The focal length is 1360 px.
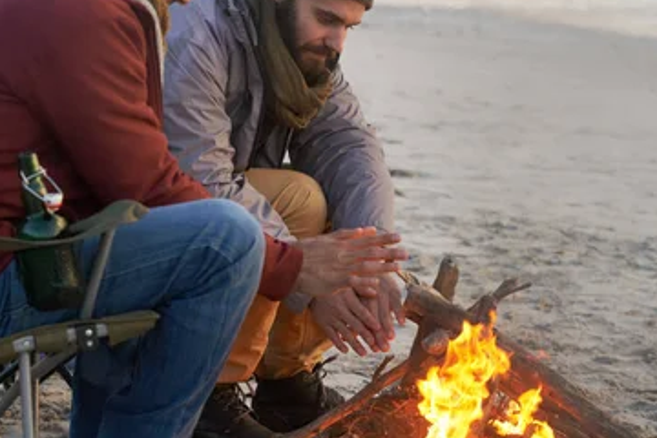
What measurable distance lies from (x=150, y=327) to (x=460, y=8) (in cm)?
1989

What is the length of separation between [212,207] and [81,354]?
18.8 inches

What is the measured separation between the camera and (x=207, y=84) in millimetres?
3889

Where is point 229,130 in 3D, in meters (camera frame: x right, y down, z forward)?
(-0.29, -0.26, 3.97)

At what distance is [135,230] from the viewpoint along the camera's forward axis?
2.97 m

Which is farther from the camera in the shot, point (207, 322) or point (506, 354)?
point (506, 354)

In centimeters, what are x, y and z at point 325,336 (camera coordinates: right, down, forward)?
(-1, 36, 417)

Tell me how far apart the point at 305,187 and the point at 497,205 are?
3556 mm

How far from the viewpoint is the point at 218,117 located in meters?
3.91

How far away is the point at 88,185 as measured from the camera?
3.03 metres

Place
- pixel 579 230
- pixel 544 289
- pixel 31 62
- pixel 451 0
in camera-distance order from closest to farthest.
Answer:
pixel 31 62
pixel 544 289
pixel 579 230
pixel 451 0

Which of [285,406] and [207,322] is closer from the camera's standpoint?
[207,322]

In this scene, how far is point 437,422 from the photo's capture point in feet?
12.3

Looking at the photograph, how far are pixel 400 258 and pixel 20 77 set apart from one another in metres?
1.17

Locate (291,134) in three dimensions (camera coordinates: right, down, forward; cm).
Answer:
(-12, -27, 443)

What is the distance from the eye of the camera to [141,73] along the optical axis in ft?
9.72

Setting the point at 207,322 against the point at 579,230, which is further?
the point at 579,230

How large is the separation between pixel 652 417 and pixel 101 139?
2.32 metres

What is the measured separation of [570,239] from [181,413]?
4064mm

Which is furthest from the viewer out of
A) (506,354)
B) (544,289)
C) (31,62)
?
(544,289)

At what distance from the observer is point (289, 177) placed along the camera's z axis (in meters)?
4.22

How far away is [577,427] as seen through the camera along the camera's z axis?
12.3 ft

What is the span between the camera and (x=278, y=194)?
165 inches
